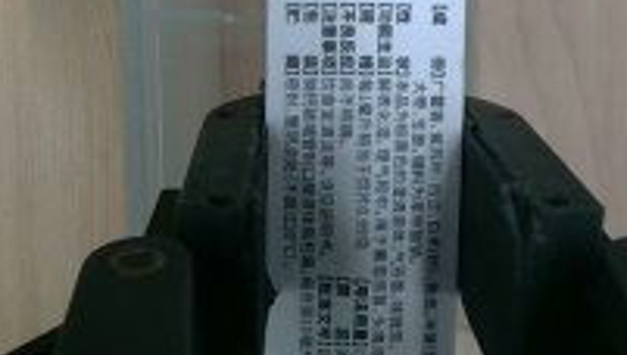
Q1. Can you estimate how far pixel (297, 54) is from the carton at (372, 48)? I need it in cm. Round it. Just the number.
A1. 1

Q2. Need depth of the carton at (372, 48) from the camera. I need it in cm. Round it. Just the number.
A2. 9

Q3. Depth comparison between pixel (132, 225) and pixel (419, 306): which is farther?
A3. pixel (132, 225)

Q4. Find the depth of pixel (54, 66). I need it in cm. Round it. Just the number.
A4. 20

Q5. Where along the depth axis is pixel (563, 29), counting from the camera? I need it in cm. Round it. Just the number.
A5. 21

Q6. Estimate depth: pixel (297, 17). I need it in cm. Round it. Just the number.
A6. 9

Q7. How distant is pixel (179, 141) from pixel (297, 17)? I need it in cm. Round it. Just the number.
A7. 12

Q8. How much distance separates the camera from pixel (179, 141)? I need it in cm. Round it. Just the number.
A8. 21

